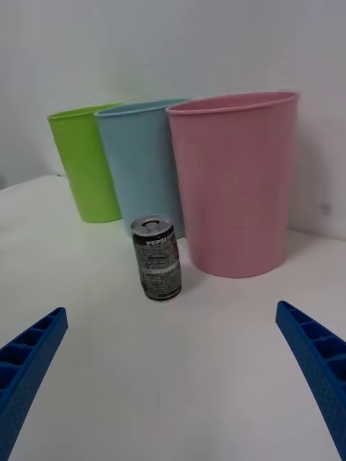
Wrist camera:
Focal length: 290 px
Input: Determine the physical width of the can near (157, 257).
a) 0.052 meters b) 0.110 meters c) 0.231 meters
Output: a
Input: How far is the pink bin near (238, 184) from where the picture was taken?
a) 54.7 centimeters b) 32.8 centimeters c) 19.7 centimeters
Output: b
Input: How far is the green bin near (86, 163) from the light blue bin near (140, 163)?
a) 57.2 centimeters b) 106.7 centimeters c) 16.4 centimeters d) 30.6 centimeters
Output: c
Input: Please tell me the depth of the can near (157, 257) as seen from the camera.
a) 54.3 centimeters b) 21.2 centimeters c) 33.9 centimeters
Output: c
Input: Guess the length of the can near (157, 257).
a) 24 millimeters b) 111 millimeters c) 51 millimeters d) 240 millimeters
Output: b
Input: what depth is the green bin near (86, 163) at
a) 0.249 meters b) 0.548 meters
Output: b
